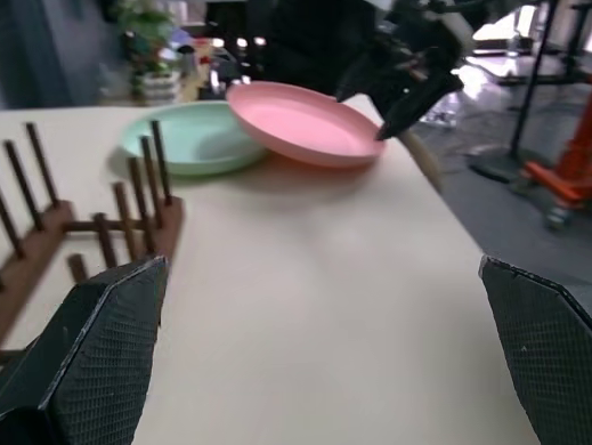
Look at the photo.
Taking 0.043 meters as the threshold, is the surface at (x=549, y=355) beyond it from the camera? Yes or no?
yes
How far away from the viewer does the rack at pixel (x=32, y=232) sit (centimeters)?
around 35.6 centimeters
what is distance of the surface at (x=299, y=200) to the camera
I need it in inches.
around 17.1 inches
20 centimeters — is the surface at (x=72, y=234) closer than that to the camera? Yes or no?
no
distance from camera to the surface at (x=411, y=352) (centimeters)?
around 27.1 centimeters
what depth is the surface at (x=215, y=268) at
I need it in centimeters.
around 34.2 centimeters
